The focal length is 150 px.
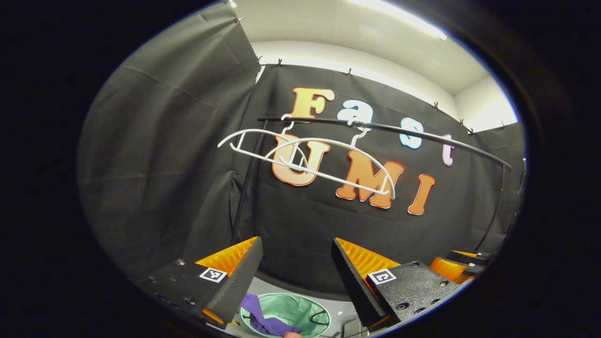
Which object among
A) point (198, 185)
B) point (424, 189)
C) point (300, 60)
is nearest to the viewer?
point (198, 185)

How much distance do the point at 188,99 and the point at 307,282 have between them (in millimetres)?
1526

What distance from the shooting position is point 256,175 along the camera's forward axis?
1018 millimetres

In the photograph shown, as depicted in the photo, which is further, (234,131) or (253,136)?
(253,136)

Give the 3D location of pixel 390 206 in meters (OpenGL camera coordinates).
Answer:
(0.589, -0.262, -0.827)

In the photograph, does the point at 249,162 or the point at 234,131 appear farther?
the point at 249,162

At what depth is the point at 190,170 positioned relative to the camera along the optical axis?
1.717 feet

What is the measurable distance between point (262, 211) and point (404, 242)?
105.6 cm

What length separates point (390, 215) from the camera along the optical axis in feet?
2.693

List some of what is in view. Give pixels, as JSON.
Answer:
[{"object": "black rail", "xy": [399, 129]}]

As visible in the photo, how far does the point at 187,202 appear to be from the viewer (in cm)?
51.5

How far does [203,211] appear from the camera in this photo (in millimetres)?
646

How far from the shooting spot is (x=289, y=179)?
939 mm

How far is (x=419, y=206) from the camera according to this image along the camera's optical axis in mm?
752

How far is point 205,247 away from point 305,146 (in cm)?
94.8

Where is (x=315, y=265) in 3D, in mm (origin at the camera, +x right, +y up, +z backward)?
(113, -793, -901)

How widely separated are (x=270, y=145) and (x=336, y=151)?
444 millimetres

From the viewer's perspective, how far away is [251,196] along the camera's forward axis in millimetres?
1030
